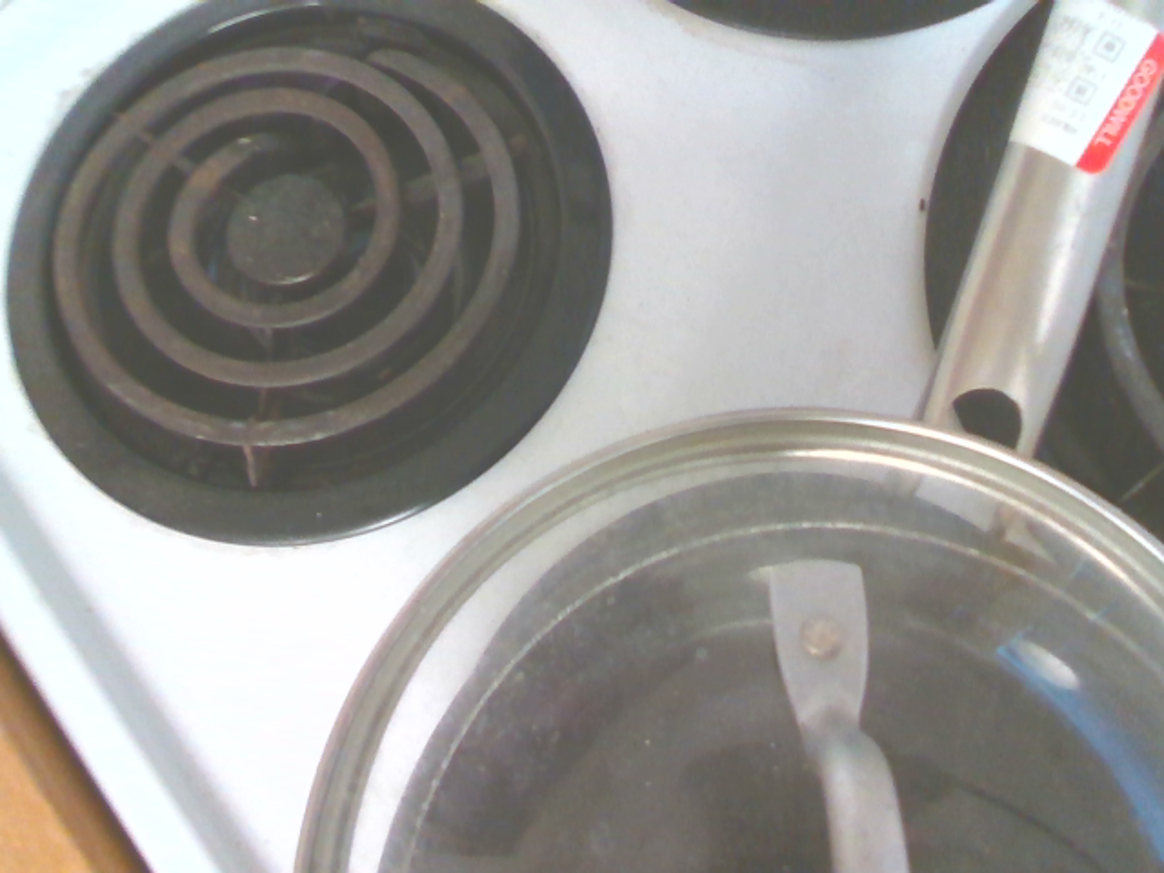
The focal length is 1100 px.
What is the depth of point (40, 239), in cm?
34.0
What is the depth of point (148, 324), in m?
0.324
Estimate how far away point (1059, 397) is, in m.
0.298
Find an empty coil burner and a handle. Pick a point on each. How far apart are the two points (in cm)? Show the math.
Empty coil burner: pixel (293, 255), depth ≈ 33.0 cm
Handle: pixel (1052, 237), depth ≈ 22.3 cm
Offset in the image plane ≈ 18.1 cm
Depth offset = 33.0 − 22.3 = 10.7 cm
Distance = √(offset in the image plane² + depth offset²) = √(18.1² + 10.7²) = 21.0 cm
